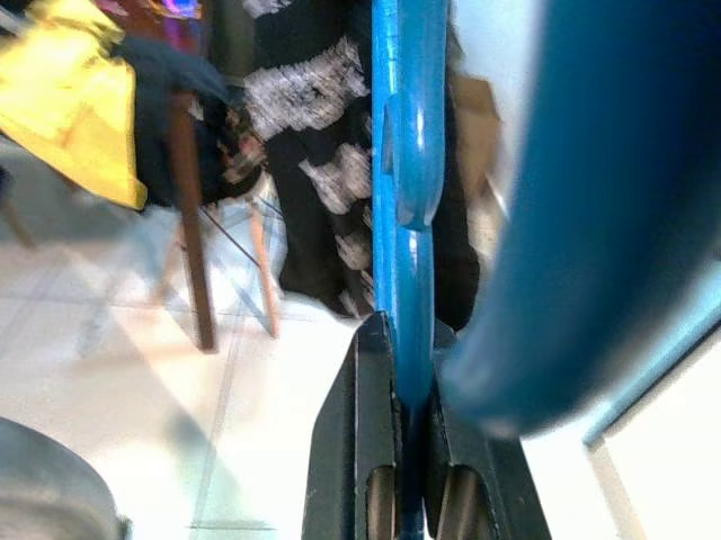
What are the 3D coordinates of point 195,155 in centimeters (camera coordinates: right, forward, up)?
(-32.6, 86.3, 18.9)

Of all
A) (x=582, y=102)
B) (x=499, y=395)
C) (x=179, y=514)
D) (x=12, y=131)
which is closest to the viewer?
(x=582, y=102)

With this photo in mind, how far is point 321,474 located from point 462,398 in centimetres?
2.4

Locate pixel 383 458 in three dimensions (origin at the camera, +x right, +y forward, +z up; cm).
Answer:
(0.2, 6.6, -2.9)

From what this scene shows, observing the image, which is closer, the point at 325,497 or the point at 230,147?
the point at 325,497

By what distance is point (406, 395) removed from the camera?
7.5 cm

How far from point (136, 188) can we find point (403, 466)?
843mm

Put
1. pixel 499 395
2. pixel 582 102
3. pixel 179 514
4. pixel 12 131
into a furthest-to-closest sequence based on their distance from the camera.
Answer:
pixel 179 514
pixel 12 131
pixel 499 395
pixel 582 102

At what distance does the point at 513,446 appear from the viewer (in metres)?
0.069

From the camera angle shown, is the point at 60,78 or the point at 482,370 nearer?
the point at 482,370

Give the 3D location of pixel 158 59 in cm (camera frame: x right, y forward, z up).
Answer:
(-37.3, 81.3, 34.6)

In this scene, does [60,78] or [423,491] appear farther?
[60,78]

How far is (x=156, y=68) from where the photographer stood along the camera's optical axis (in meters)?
0.807

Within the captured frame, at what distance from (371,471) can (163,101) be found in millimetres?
867

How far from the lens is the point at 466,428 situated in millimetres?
70

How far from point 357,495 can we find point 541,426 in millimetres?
29

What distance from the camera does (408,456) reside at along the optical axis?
0.249 ft

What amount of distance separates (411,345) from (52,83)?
0.879 metres

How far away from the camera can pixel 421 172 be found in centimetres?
6.6

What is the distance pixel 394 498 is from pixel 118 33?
97.0 cm

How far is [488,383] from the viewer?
6.8cm

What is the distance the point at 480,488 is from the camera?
0.064 meters

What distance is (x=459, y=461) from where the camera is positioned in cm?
6.6
